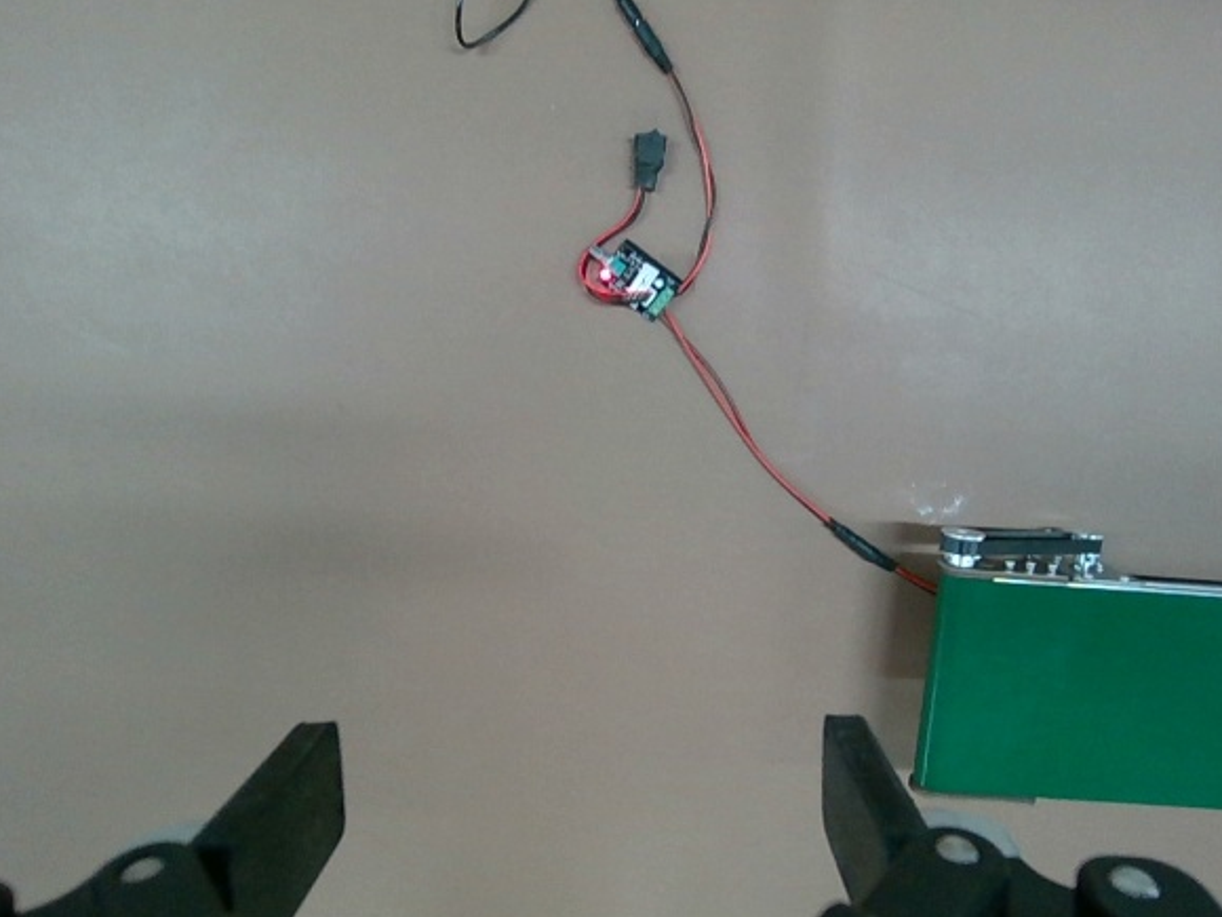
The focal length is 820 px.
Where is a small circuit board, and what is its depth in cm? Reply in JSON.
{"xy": [628, 272], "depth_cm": 55.3}
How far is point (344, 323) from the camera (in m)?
0.563
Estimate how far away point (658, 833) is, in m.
0.615
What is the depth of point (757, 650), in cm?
59.9
